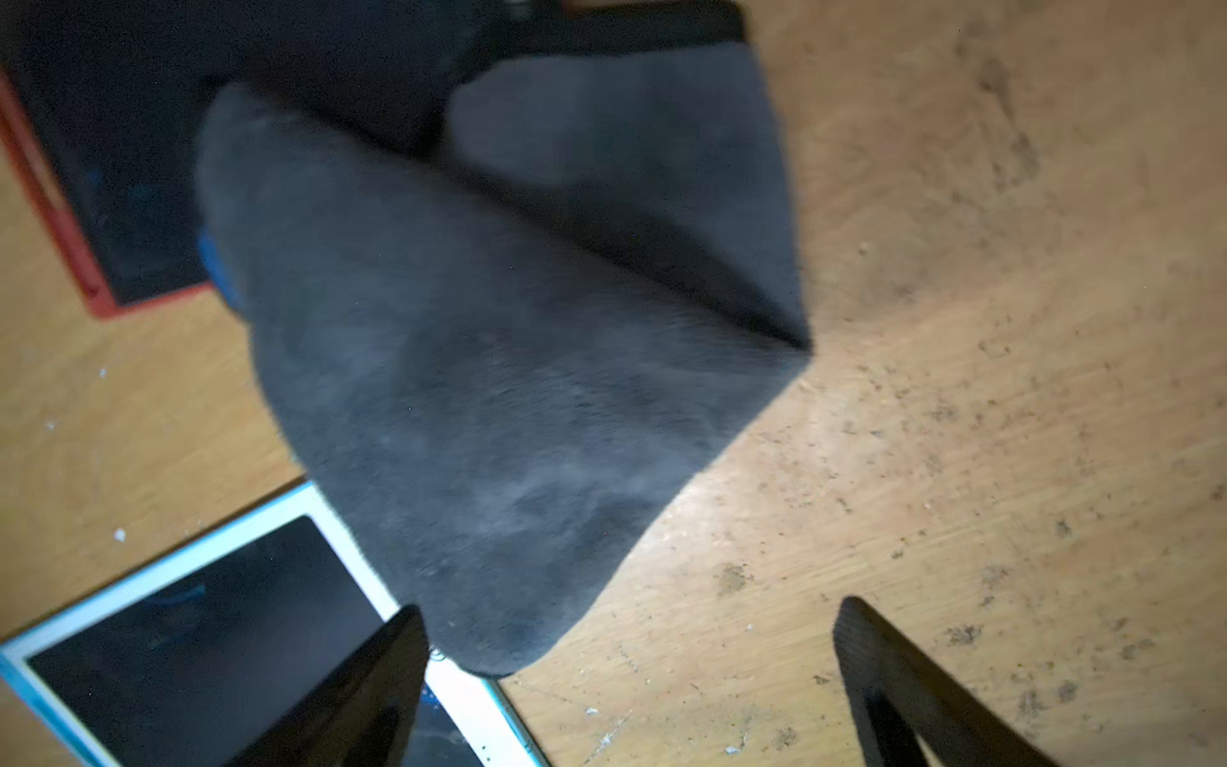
width (the dark grey cloth at x=624, y=280) - 19 cm
further back: the tablet at x=160, y=675 or the dark grey cloth at x=624, y=280 - the tablet
